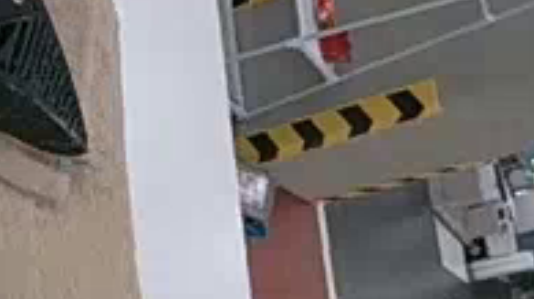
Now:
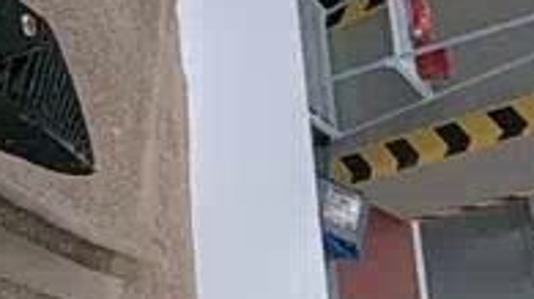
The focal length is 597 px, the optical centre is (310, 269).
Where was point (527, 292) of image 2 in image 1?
[426, 274]
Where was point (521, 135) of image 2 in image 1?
[418, 118]
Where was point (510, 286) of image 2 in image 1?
[410, 269]
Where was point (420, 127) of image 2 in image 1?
[325, 109]
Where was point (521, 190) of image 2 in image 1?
[419, 173]
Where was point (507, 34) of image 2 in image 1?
[406, 22]
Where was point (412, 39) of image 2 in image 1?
[316, 22]
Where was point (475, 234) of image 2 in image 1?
[377, 217]
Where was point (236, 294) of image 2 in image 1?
[164, 214]
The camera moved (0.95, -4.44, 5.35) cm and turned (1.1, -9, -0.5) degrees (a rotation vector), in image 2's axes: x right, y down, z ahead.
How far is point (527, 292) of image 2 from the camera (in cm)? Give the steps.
Match in image 1: (426, 274)
Lens distortion: small
Corrected for the turn = (426, 274) rotated by (-1.1, 9, 0.5) degrees = (527, 287)
Parallax in y = 287 - 292 = -5 px, too small to triangulate
Depth ≈ 534.9 cm
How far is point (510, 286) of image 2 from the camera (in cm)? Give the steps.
Match in image 1: (410, 269)
Lens distortion: small
Corrected for the turn = (410, 269) rotated by (-1.1, 9, 0.5) degrees = (510, 282)
Parallax in y = 282 - 286 = -4 px, too small to triangulate
Depth ≈ 484.1 cm
